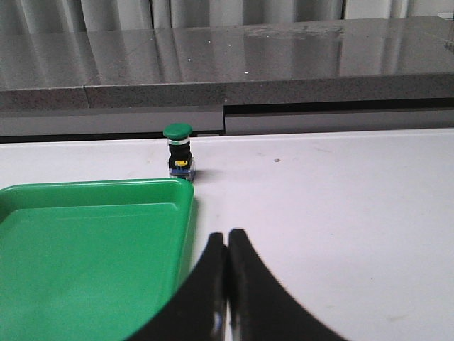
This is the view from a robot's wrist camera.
Give me the side offset to the green tray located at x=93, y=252, measured from the fingertips.
(A) left 14.3 cm
(B) right 14.3 cm
-> (A)
Robot self-check: advance 40 cm in gripper direction; still short of the green tray?
(A) No
(B) Yes
-> (A)
How distant is the green button from the gripper fingertips?
(A) 19.6 cm
(B) 34.7 cm
(C) 61.4 cm
-> (B)
